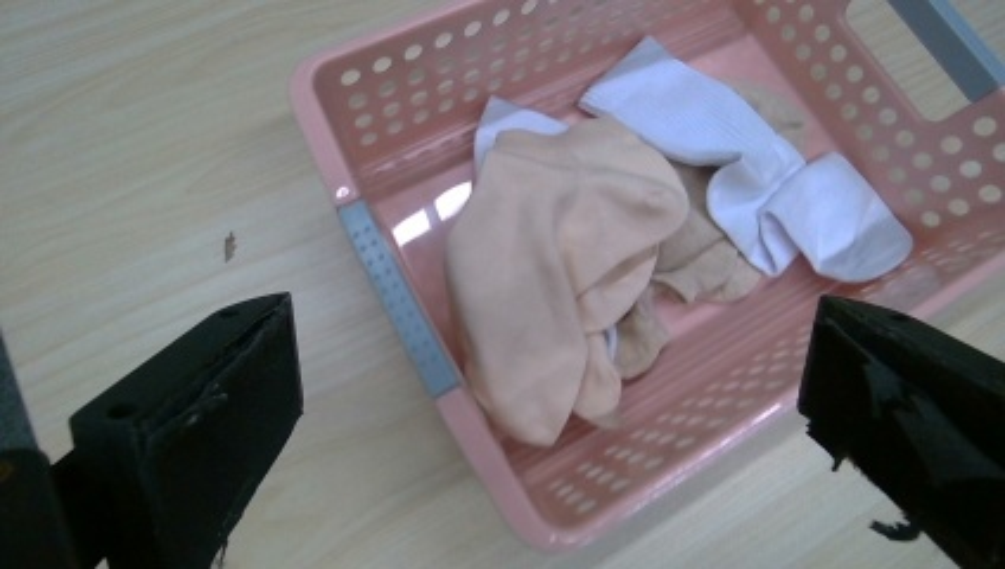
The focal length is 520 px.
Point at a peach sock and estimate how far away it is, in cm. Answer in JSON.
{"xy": [558, 259], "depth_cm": 22.7}
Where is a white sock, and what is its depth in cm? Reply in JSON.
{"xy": [757, 178], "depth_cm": 26.8}
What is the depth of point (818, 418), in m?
0.084
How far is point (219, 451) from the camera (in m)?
0.067
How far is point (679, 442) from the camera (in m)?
0.200
